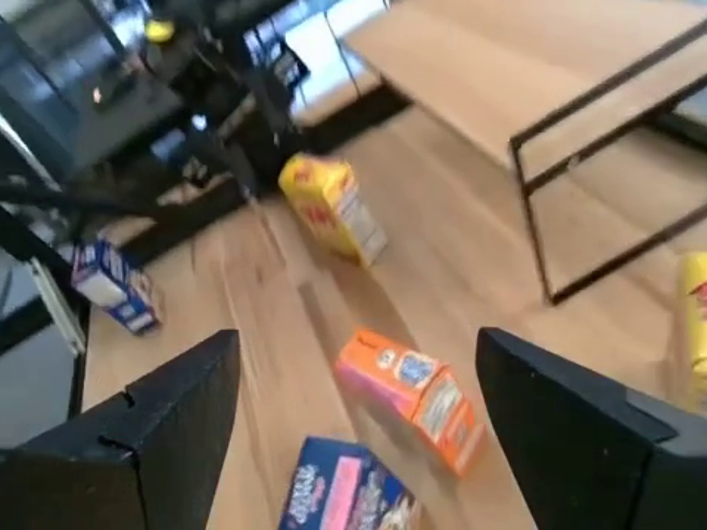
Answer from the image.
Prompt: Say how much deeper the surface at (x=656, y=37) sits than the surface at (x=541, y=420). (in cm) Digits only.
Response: 28.8

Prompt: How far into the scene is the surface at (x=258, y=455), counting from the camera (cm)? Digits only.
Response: 44.6

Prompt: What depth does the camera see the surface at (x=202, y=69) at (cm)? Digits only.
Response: 47.5

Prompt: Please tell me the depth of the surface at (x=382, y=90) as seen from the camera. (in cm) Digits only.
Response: 76.0

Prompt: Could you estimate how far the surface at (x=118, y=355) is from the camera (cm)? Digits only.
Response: 62.1

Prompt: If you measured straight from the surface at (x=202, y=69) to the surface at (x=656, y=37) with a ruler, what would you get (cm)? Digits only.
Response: 39.4

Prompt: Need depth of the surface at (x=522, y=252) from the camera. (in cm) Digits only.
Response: 48.0

